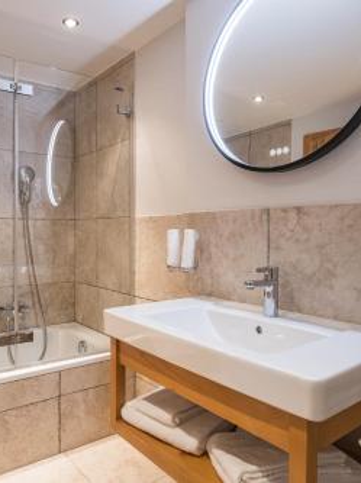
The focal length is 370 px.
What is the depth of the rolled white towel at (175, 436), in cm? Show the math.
Opposite edges: (120, 412), (231, 425)
Actual size ~ 36.2 cm
Size in the image = sqrt((231 - 120)**2 + (425 - 412)**2) = 112 px
Distance from the camera = focal length * actual size / size in the image = 370 * 36.2 / 112 = 119.6 cm
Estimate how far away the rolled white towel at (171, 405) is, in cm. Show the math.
Opposite edges: (131, 404), (202, 410)
Actual size ~ 24.9 cm
Size in the image = sqrt((202 - 131)**2 + (410 - 404)**2) = 71 px
Distance from the camera = focal length * actual size / size in the image = 370 * 24.9 / 71 = 129.8 cm
